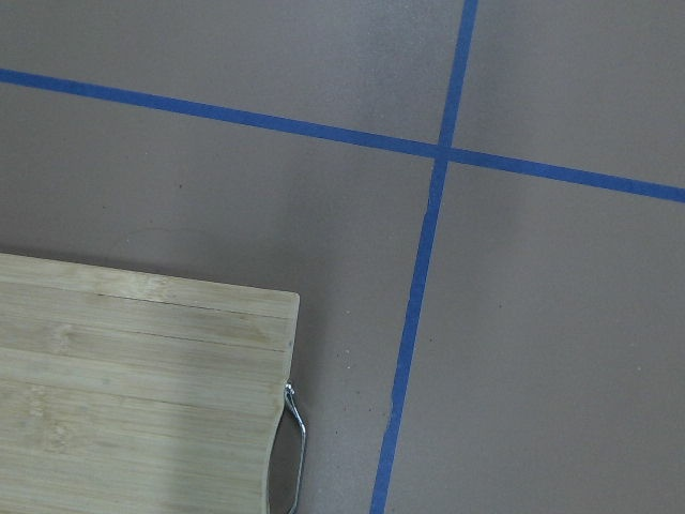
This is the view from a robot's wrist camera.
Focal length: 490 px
What's the depth of the surface at [348, 223] in this frame?
37 cm
Could you estimate how far the surface at [228, 40] is from the camera?
38 cm
What depth would a depth sensor at the camera report for the surface at [472, 251]?
37 cm
Say how far the surface at [297, 475] is from the surface at [228, 40].
33 cm
